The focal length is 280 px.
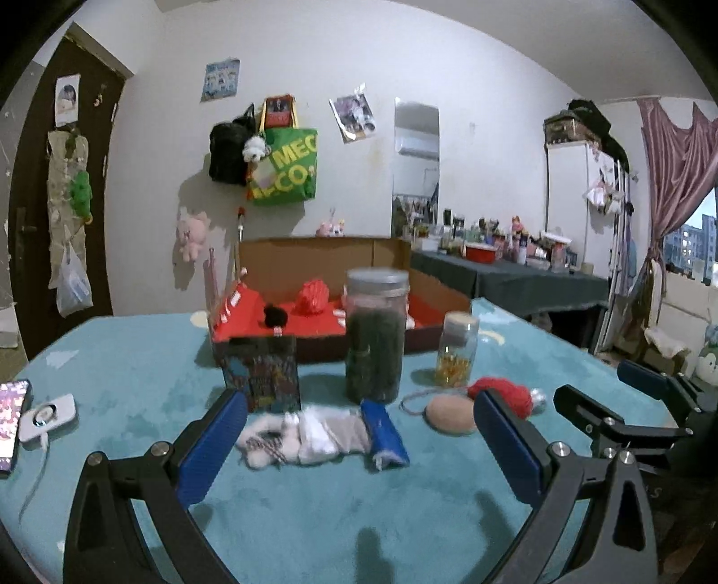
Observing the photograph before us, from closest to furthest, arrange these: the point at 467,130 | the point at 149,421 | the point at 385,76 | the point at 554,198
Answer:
the point at 149,421
the point at 385,76
the point at 467,130
the point at 554,198

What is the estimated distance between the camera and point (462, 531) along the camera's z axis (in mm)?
123

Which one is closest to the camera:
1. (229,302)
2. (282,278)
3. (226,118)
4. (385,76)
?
(229,302)

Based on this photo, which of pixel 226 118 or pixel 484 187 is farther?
pixel 484 187

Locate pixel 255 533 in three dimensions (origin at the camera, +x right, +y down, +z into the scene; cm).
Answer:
(-6.3, 13.5, 11.8)

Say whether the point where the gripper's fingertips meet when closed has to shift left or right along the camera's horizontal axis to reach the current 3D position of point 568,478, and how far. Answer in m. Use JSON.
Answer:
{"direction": "right", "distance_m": 0.056}

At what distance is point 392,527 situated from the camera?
5.18 inches

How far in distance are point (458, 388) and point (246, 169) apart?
4.091ft

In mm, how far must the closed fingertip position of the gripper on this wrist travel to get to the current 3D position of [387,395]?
138

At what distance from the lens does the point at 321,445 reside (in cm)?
18.3

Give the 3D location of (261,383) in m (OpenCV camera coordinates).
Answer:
(-0.086, 0.063, 0.225)

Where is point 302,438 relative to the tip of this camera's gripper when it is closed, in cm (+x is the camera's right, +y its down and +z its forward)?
(-4.3, 6.0, 5.9)

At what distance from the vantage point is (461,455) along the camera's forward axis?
0.19 meters

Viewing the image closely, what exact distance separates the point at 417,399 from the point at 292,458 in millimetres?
143

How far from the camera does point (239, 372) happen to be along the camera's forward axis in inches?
8.54

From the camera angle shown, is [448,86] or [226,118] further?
[448,86]

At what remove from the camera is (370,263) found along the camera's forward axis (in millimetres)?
577

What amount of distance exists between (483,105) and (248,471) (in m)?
2.13

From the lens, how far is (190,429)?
73 mm

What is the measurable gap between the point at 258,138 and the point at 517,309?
4.380 ft

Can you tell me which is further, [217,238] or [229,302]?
[217,238]

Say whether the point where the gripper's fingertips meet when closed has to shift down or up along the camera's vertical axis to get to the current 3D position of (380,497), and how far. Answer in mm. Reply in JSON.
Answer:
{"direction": "down", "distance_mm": 90}

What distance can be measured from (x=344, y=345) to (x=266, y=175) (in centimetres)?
106.2

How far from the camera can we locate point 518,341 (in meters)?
0.41

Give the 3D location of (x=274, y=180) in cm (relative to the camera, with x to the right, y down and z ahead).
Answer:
(-38.1, -58.6, 108.6)

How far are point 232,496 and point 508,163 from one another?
211.3 cm

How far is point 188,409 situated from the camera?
22.3cm
